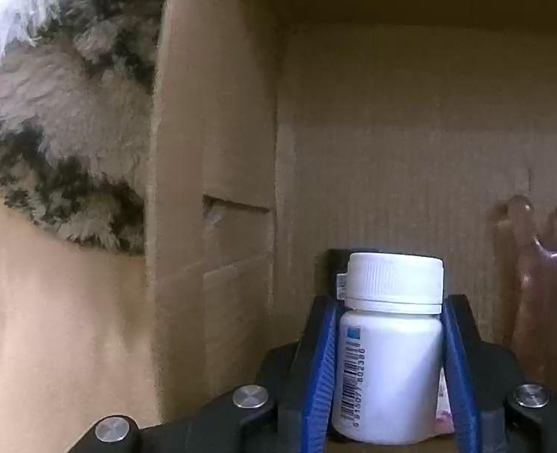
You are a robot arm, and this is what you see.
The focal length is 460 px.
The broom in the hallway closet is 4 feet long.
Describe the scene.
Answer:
A gripper with blue pads holds a white bottle with a barcode over an open cardboard box. A brownish, shiny object lies on the right inside the box. Outside the box, at the upper left, is something furry in grey-beige and black.
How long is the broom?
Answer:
4 feet
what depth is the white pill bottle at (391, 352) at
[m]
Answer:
Looks like 0.103 metres.
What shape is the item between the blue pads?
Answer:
Cylindrical, with a round top
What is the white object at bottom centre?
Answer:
Bottle
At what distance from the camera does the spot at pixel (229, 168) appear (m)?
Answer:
Around 0.131 metres.
